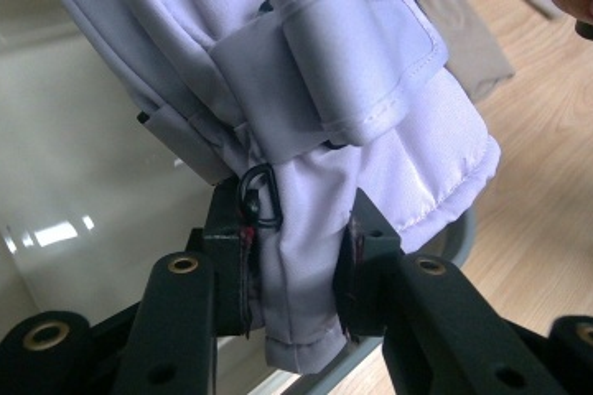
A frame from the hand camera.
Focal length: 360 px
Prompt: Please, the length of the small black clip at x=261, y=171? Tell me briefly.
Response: My estimate is 1.4 cm.

